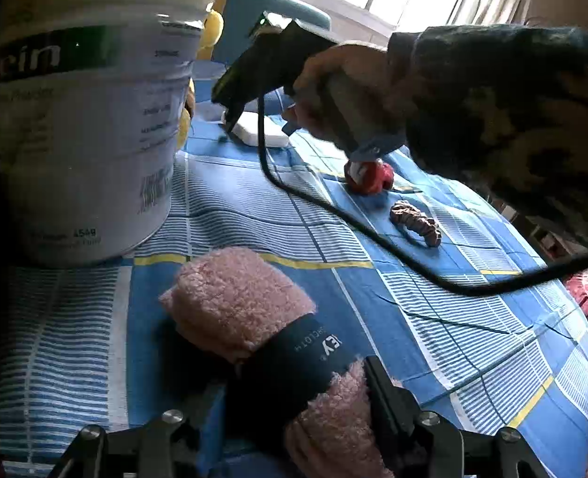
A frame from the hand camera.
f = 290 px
How do the big white tub near (85, 138) and the small red soft toy near (371, 177) compare, which is closer to the camera?
The big white tub.
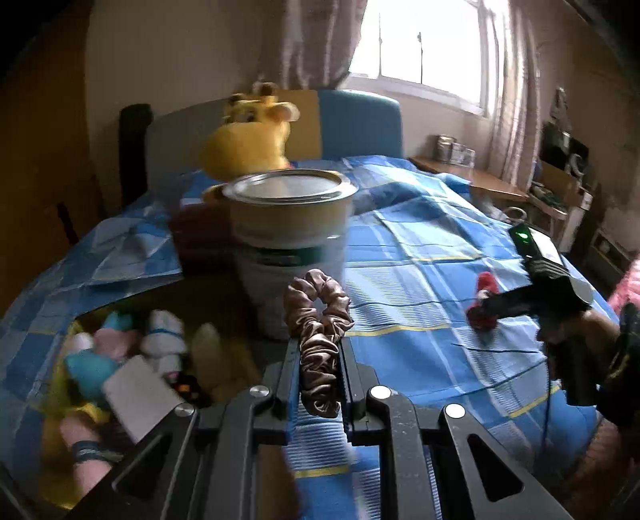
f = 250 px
How do the brown scrunchie near (320, 340) and point (302, 116) compare, which is closer to the camera?
The brown scrunchie near (320, 340).
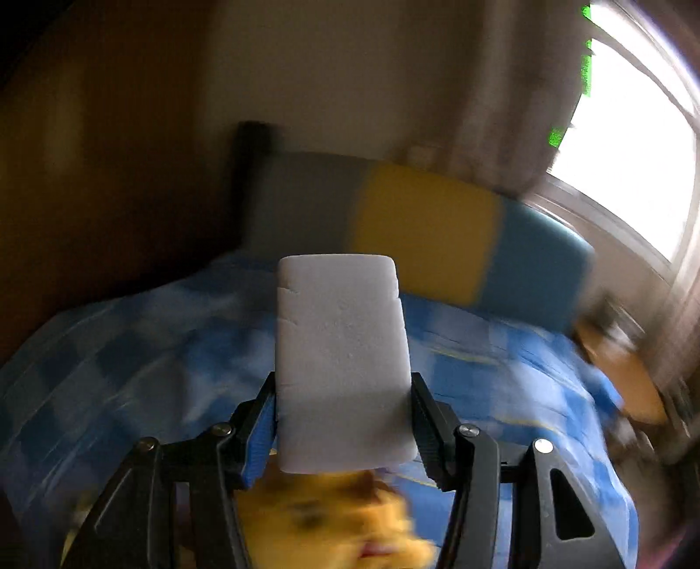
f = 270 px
How do point (418, 341) and point (285, 319) compare, which is closer to the camera?
Point (285, 319).
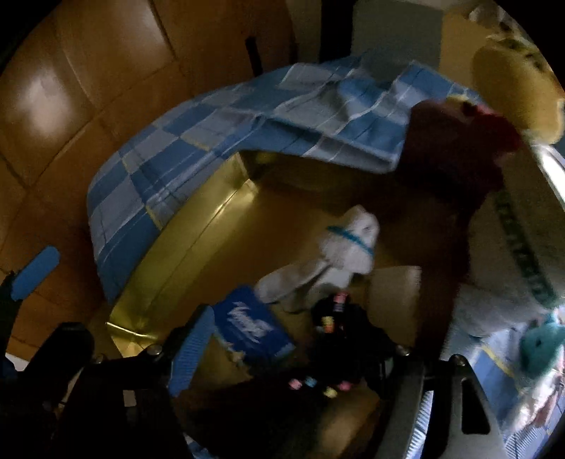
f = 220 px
How do point (332, 160) and the blue tissue pack near (253, 328) compare, which is closer to the camera?
The blue tissue pack near (253, 328).
